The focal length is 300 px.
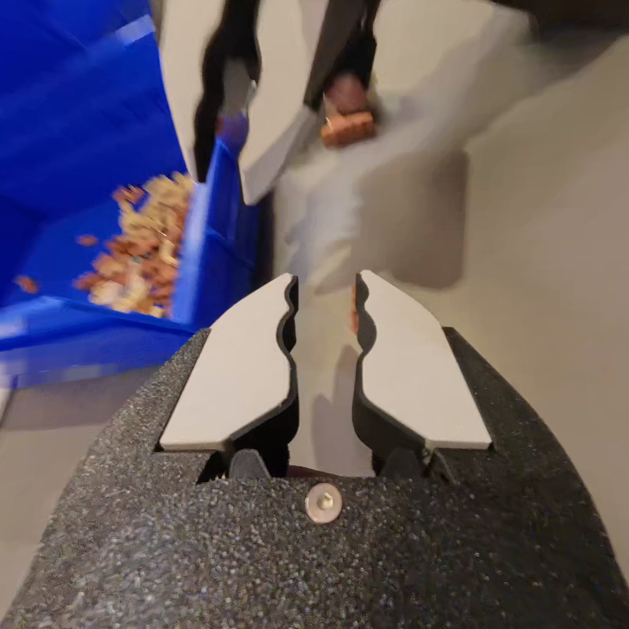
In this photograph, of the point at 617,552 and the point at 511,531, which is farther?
the point at 617,552

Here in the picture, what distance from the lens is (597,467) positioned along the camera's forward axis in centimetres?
13.8

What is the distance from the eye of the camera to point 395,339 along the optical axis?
0.09 m

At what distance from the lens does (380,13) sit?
0.32 m

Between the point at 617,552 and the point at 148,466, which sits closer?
the point at 148,466

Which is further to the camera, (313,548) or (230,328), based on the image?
(230,328)

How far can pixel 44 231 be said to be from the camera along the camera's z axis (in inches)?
13.85

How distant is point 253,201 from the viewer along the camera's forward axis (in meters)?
0.15

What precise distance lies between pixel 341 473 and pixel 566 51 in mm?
350

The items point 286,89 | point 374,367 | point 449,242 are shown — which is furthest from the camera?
point 449,242

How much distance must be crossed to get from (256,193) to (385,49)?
28.0 centimetres

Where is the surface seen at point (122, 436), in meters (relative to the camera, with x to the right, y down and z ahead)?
(-0.040, 0.026, 0.067)

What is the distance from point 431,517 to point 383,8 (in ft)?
1.54

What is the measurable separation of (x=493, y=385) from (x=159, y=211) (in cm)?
29.5

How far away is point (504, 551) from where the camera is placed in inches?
1.77

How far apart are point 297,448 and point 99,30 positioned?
0.35 m

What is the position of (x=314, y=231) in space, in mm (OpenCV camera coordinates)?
(1, -71, 248)

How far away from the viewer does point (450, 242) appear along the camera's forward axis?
200 millimetres

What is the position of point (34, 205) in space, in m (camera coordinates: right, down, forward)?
(-0.304, -0.121, 0.336)

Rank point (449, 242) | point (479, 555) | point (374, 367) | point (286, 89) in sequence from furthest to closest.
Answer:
point (449, 242)
point (286, 89)
point (374, 367)
point (479, 555)

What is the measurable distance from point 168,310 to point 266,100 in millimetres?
163

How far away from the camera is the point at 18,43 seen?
21.6 cm

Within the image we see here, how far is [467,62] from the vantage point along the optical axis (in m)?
0.25
